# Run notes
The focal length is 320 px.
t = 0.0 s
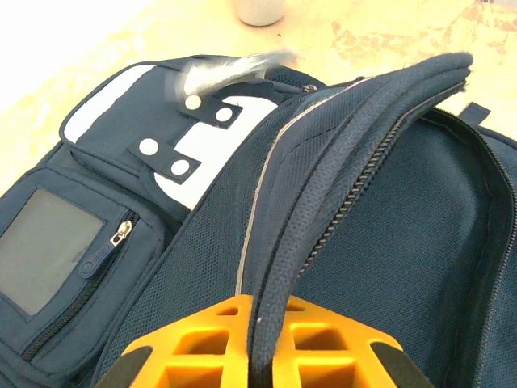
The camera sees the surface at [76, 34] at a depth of 48.2cm.
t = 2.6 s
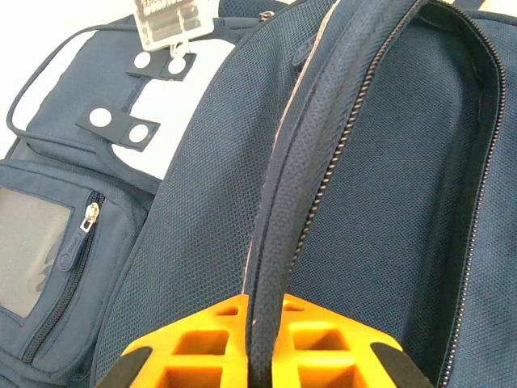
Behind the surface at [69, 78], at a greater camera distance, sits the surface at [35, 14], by 20.3cm.
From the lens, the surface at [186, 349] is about 6.9cm away.
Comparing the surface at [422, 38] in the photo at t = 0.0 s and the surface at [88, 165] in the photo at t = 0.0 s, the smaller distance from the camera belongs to the surface at [88, 165] in the photo at t = 0.0 s.
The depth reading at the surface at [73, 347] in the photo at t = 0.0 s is 21.0cm.
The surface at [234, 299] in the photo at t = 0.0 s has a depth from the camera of 8.5cm.
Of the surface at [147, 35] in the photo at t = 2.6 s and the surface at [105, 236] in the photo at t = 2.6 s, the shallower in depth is the surface at [105, 236] in the photo at t = 2.6 s.
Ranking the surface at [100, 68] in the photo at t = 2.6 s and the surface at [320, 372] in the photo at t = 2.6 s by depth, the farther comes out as the surface at [100, 68] in the photo at t = 2.6 s.
